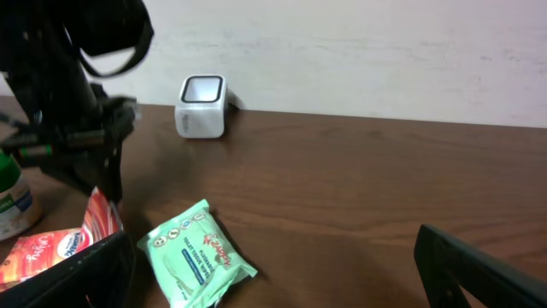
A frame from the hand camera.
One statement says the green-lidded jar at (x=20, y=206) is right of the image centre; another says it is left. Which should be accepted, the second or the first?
the second
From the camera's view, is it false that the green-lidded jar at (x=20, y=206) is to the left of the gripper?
no
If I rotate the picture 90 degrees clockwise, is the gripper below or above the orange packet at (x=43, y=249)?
below
